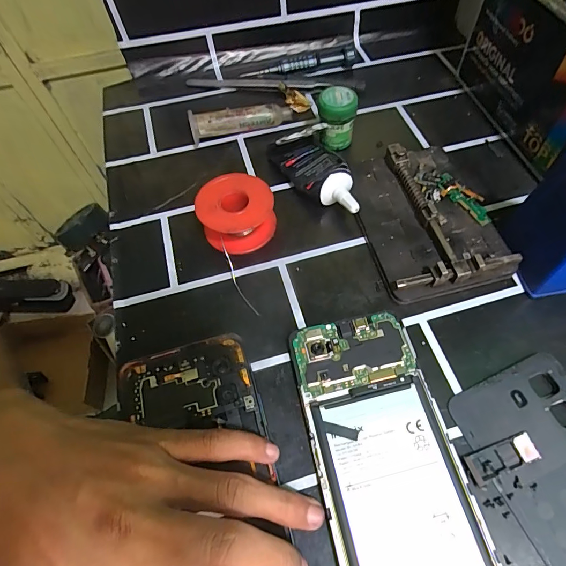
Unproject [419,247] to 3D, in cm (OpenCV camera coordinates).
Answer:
(9.7, -2.4, 25.7)

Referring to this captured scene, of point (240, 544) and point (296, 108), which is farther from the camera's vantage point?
point (296, 108)

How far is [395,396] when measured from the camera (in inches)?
8.03

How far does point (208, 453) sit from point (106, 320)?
921mm

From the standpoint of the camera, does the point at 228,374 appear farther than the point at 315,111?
No

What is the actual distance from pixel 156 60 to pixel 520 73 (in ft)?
1.075

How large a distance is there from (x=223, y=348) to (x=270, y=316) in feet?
0.121

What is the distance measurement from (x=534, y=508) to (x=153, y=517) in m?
0.182

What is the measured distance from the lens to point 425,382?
0.208m

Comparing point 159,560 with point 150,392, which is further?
point 150,392

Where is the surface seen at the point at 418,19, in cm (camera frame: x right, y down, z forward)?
(14.7, -28.2, 40.6)

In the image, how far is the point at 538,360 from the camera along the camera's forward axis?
8.26 inches

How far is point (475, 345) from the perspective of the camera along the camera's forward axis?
0.223 meters

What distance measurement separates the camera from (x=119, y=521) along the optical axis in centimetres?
14.7

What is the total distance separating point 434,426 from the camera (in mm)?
194

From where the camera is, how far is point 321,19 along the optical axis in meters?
0.388

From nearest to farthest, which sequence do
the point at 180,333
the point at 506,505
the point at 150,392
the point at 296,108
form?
the point at 506,505 < the point at 150,392 < the point at 180,333 < the point at 296,108

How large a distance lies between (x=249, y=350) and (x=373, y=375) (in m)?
0.078

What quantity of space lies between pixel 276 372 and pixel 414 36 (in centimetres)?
41.0

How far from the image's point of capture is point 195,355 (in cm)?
22.9

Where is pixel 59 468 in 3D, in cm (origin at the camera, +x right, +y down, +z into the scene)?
(-9.3, 7.9, 15.9)

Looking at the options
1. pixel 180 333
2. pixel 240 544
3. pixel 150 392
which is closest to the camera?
pixel 240 544

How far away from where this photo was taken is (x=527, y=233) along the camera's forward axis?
0.763 feet
